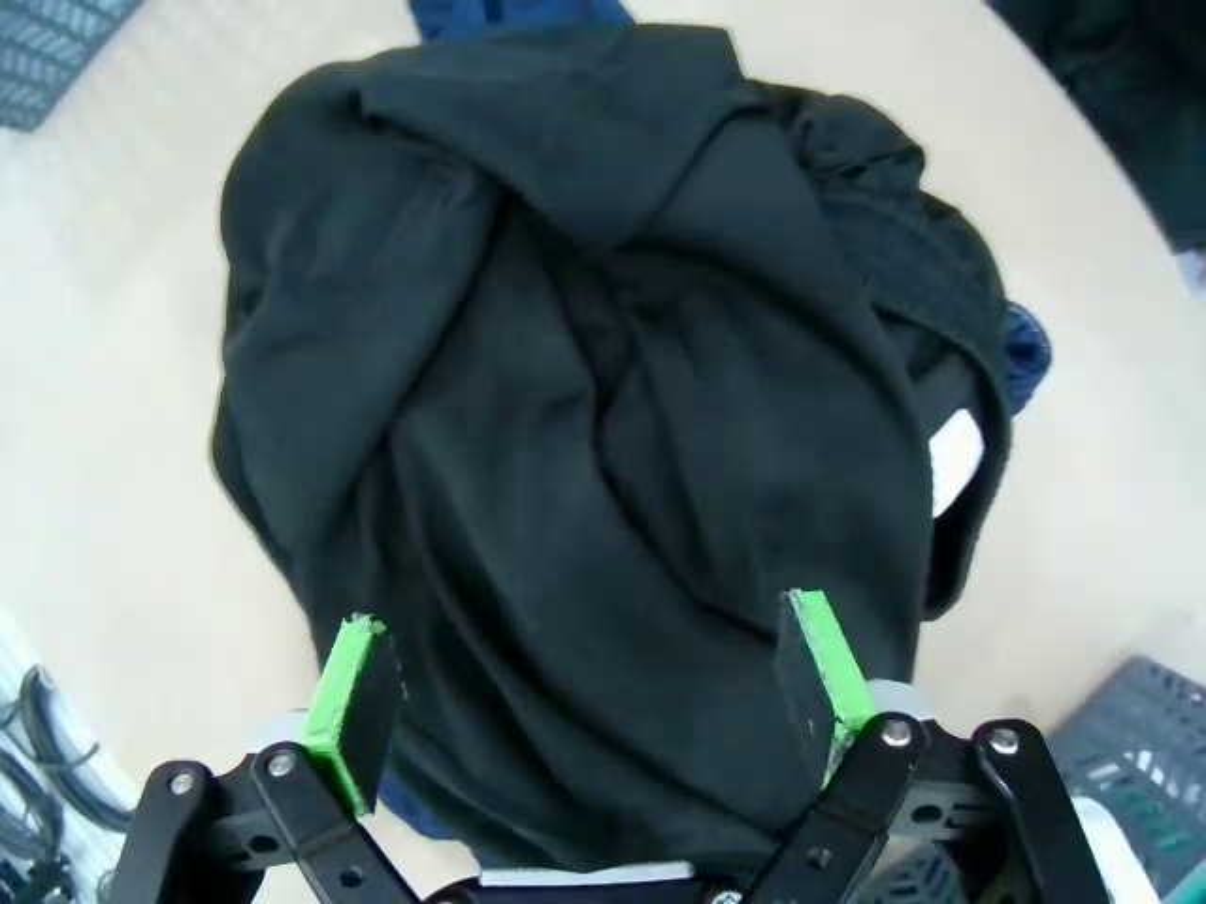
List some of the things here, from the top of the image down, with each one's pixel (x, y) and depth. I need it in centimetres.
1. blue garment: [1029, 355], 19.5 cm
2. black garment: [554, 358], 15.7 cm
3. blue garment: [394, 795], 23.6 cm

